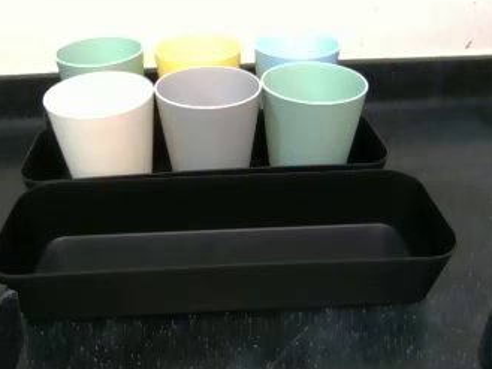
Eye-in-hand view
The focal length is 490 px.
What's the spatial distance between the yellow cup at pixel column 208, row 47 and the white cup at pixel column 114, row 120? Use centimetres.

18.2 centimetres.

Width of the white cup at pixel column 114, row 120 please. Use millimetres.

69 millimetres.

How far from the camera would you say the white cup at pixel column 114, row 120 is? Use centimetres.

32.6 centimetres.

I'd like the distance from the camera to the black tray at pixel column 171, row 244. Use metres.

0.346 metres.

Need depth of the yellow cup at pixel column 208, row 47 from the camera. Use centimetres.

47.4 centimetres.

